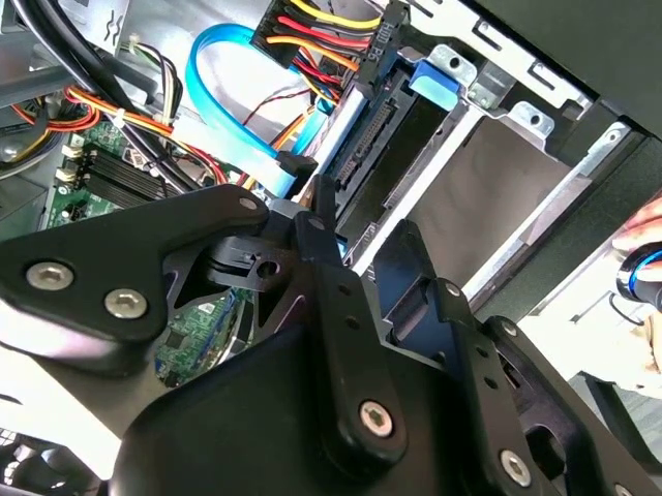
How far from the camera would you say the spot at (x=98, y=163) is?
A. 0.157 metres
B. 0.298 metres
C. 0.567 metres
B
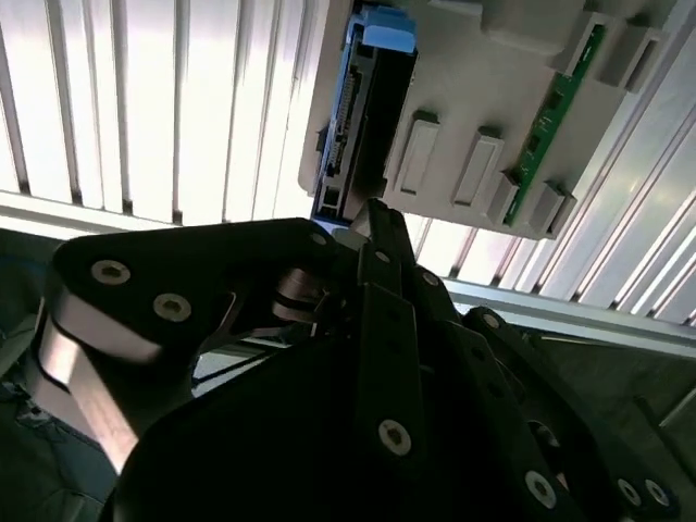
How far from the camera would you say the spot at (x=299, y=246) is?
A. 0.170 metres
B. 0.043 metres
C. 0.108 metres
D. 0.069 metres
C
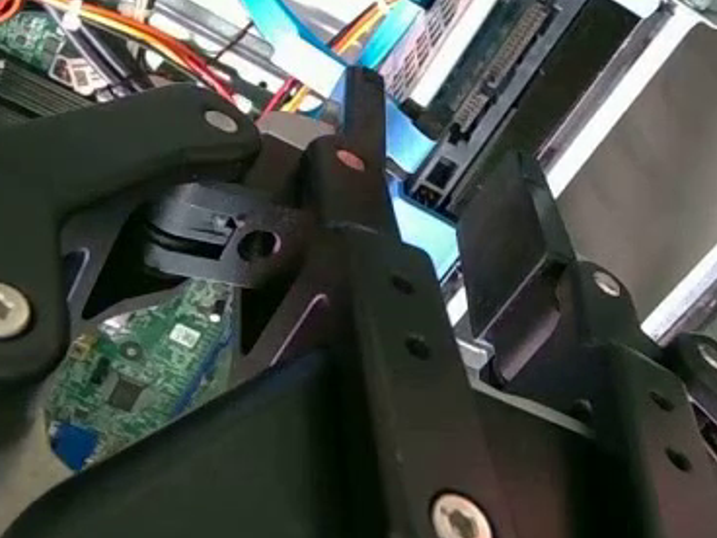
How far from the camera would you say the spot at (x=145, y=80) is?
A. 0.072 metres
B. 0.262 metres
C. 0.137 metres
B
